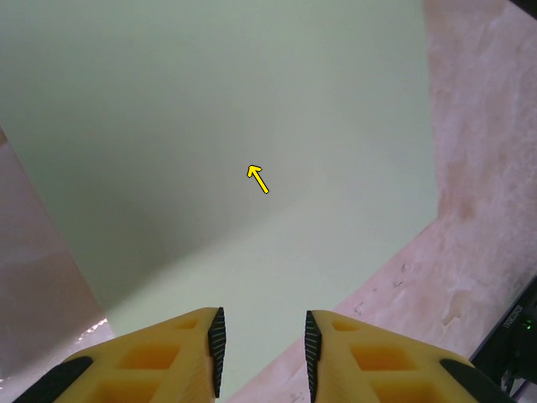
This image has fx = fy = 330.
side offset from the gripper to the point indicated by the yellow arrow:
left by 0.6 cm
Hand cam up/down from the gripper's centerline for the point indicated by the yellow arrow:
up
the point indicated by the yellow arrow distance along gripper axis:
4.9 cm
